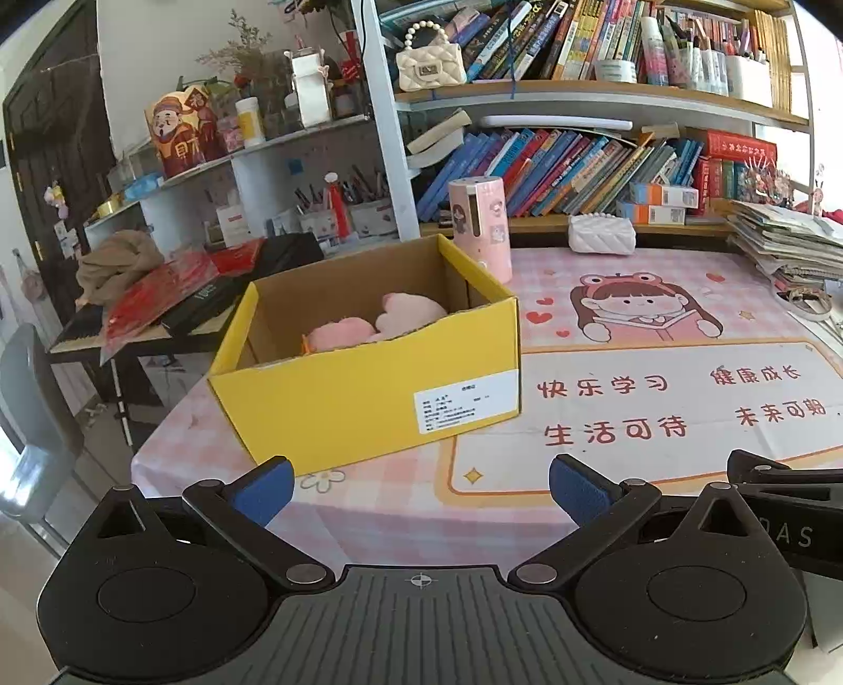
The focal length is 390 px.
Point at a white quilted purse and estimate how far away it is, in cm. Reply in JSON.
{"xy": [434, 65], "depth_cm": 56.1}
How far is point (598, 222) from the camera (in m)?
0.632
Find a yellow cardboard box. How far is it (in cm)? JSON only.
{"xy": [323, 410], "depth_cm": 29.3}
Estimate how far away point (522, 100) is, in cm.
66.3
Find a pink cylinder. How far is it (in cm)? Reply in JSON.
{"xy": [478, 201], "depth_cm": 50.9}
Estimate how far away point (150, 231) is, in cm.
93.5
